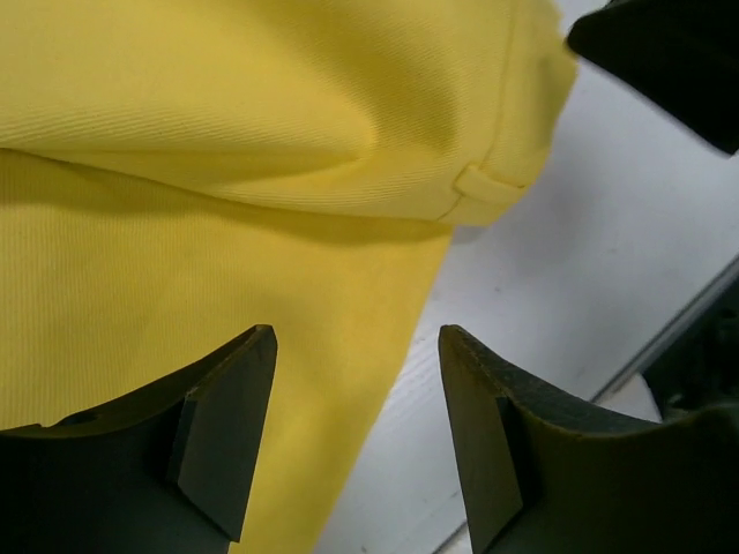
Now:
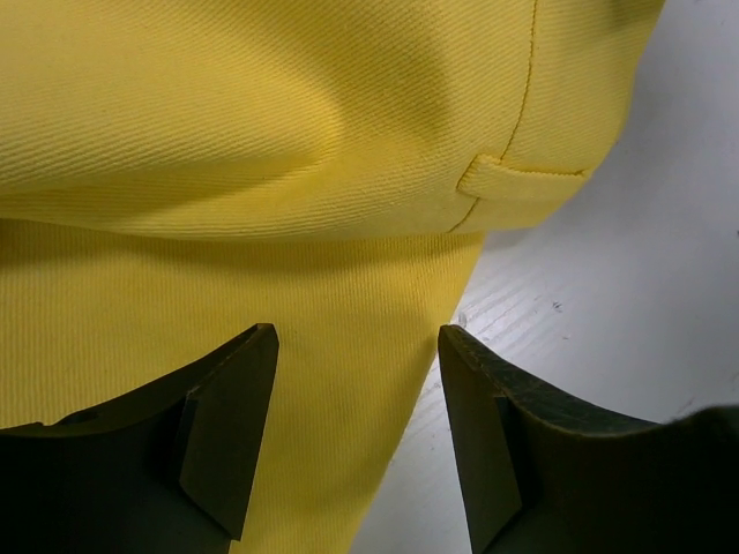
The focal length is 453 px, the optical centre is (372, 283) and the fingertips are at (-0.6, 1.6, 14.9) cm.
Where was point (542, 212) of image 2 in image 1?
[495, 213]
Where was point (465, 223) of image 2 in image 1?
[450, 213]
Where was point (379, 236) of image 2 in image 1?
[390, 216]
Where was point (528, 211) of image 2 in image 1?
[487, 211]
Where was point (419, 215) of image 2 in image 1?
[423, 202]
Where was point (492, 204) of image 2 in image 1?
[469, 200]
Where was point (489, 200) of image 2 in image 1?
[468, 196]
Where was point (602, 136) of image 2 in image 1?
[536, 164]
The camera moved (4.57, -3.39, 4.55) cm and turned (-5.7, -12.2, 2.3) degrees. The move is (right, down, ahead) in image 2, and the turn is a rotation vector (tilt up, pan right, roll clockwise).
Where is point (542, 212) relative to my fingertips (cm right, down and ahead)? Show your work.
Same point in image 1: (495, 213)
Lens distortion: small
With the camera's turn undone = (495, 213) rotated by (5.7, 12.2, -2.3) degrees = (607, 150)
Shift in x = 607 - 542 = 65 px
Pixels from centre = 607 - 372 = 235 px
Depth = (focal length × move right - pixels from centre × move ahead) / shift = (453 × 4.57 - 235 × 4.55) / 65 = (2070.21 - 1069.25) / 65 = 1000.96 / 65 = 15.4 cm
Right of the camera = (x - centre x) × depth / focal length = (542 - 372) × 15.4 / 453 = 5.8 cm
Down from the camera = (y - centre y) × depth / focal length = (212 - 283) × 15.4 / 453 = -2.4 cm
From the fingertips = (right, down, depth) - fingertips = (5.8, -2.4, 15.4) - (-0.6, 1.6, 14.9) = (6.4, -4.0, 0.5) cm
Between the fingers? no
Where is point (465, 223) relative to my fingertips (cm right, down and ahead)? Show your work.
Same point in image 1: (450, 213)
Lens distortion: small
With the camera's turn undone = (450, 213) rotated by (5.7, 12.2, -2.3) degrees = (554, 154)
Shift in x = 554 - 465 = 89 px
Pixels from centre = 554 - 372 = 182 px
Depth = (focal length × move right - pixels from centre × move ahead) / shift = (453 × 4.57 - 182 × 4.55) / 89 = (2070.21 - 828.1) / 89 = 1242.11 / 89 = 14.0 cm
Right of the camera = (x - centre x) × depth / focal length = (465 - 372) × 14.0 / 453 = 2.9 cm
Down from the camera = (y - centre y) × depth / focal length = (223 - 283) × 14.0 / 453 = -1.9 cm
From the fingertips = (right, down, depth) - fingertips = (2.9, -1.9, 14.0) - (-0.6, 1.6, 14.9) = (3.5, -3.5, -0.9) cm
Between the fingers? no
